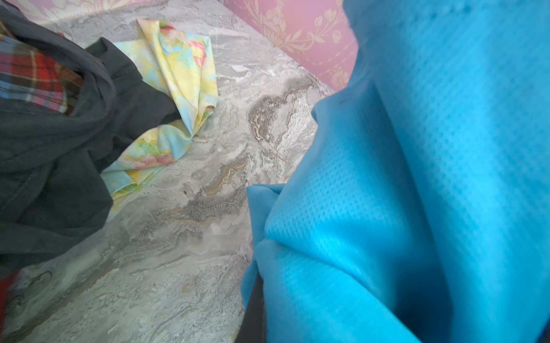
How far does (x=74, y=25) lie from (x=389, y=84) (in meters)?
0.518

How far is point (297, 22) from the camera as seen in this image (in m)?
0.481

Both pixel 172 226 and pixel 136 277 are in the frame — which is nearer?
pixel 136 277

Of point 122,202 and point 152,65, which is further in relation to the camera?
point 152,65

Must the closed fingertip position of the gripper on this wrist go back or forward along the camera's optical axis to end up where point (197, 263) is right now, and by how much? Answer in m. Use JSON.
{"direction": "forward", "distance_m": 0.133}

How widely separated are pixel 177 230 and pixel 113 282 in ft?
0.238

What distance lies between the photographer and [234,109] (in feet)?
1.137

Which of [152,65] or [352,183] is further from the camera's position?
[152,65]

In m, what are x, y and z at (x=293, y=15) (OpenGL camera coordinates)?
(0.050, 0.354, -0.477)

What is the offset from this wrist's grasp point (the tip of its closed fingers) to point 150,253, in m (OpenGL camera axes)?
(-0.138, -0.040, -0.125)

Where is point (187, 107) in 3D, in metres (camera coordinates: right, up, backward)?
(-0.122, 0.081, -0.276)

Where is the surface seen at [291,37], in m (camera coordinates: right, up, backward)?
(0.048, 0.325, -0.510)

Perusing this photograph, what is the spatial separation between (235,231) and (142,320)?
0.120 m

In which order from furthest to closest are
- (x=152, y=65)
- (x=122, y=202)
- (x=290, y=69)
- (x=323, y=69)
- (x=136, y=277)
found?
(x=323, y=69) → (x=290, y=69) → (x=152, y=65) → (x=122, y=202) → (x=136, y=277)

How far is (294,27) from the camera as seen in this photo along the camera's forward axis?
1.608ft

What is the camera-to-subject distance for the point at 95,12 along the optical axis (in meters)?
0.364

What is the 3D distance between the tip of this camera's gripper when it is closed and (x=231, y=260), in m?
0.163

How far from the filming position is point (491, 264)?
0.167 ft

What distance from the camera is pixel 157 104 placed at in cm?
26.4

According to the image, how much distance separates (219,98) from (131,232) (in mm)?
237

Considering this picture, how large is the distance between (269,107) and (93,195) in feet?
0.935

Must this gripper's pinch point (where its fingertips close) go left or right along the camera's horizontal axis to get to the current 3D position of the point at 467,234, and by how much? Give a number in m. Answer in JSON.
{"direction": "right", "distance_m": 0.052}

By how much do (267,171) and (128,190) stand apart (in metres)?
0.185

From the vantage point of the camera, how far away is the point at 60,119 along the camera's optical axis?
0.536 feet

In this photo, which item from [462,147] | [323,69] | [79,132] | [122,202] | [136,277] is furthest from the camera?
[323,69]

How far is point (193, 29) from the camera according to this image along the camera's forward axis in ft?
1.366

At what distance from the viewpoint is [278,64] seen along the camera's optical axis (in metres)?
0.444
